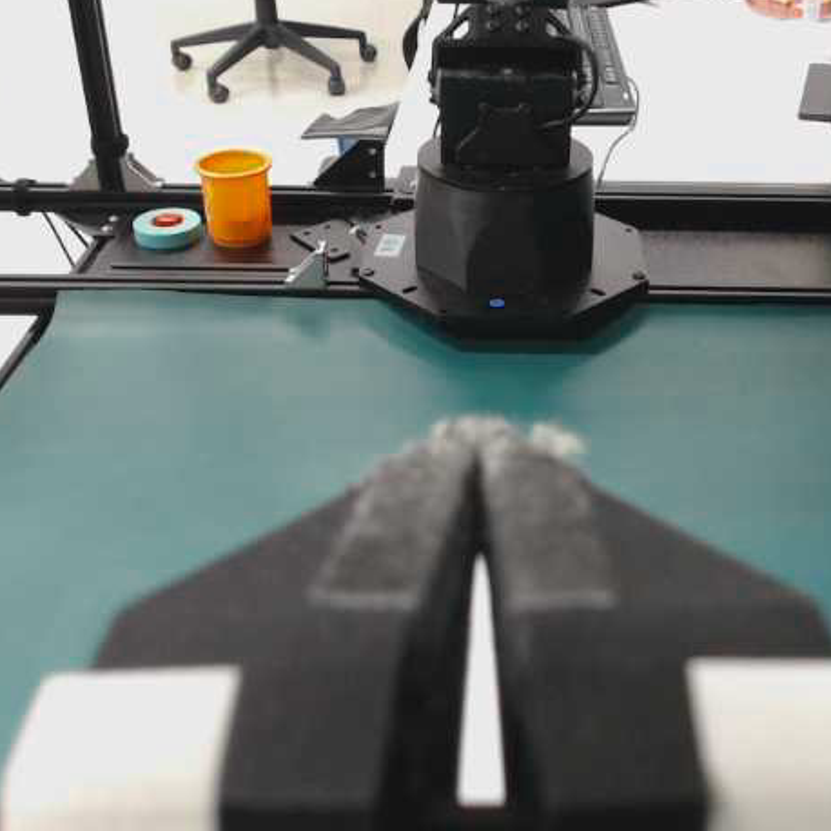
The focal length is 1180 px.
<question>What's the minimum gripper opening that fits around the orange cup (centimetres)? Number only.</question>
<answer>4.8</answer>
